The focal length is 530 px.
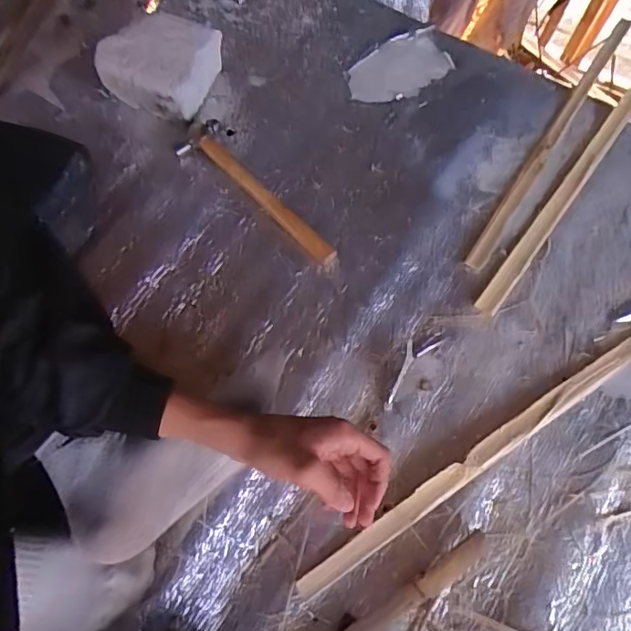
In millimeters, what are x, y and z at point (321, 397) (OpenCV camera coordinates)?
(7, 93, 597)

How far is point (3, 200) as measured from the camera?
646 mm

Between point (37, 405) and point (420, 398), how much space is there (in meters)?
0.38

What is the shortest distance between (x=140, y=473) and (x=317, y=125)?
511 mm

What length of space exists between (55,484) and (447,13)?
1278mm

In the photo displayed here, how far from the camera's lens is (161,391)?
1.553ft

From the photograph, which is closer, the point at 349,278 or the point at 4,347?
the point at 4,347

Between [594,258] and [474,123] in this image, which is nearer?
[594,258]

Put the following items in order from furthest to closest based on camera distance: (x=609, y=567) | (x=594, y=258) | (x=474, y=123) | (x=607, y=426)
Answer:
(x=474, y=123), (x=594, y=258), (x=607, y=426), (x=609, y=567)

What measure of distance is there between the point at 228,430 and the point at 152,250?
30.8cm

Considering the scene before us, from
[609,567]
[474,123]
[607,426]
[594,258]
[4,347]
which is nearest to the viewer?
[4,347]

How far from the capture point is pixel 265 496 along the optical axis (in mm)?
559

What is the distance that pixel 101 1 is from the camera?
0.79 metres

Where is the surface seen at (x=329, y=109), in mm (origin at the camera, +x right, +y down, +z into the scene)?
(19, -293, 748)

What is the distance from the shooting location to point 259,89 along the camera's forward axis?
764 mm

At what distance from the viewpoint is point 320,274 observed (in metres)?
0.65

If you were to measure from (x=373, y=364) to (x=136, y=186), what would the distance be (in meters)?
0.38

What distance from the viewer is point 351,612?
511mm

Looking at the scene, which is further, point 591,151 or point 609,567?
point 591,151

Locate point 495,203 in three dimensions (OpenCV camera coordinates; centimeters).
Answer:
(23.4, -14.6, 68.8)

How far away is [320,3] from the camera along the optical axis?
80.4cm

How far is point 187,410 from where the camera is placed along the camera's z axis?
458 mm

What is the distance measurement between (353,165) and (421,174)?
91 millimetres
